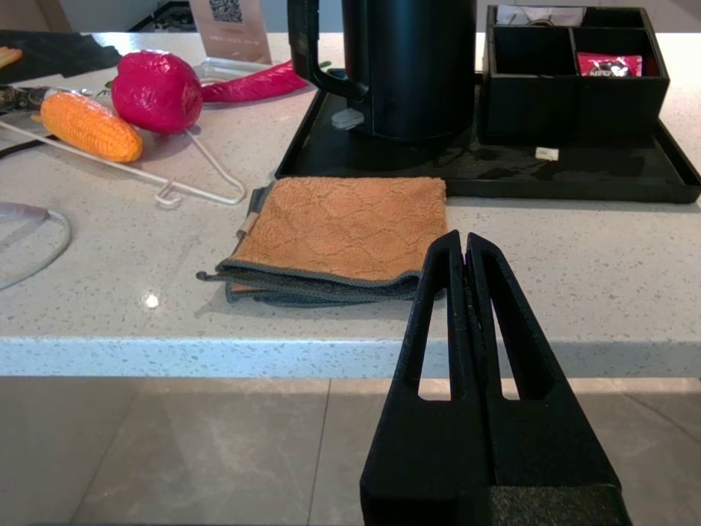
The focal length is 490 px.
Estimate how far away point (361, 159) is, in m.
0.457
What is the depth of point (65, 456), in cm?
104.5
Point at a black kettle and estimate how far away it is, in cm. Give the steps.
Position in the image: (406, 88)
Endpoints: (295, 70), (473, 70)
Apparent size = 473 − 295 = 178 px
True size ≈ 16.7 cm
Depth = focal length × true size ÷ apparent size = 490 × 16.7 ÷ 178 = 46.0 cm
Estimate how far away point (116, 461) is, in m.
1.154
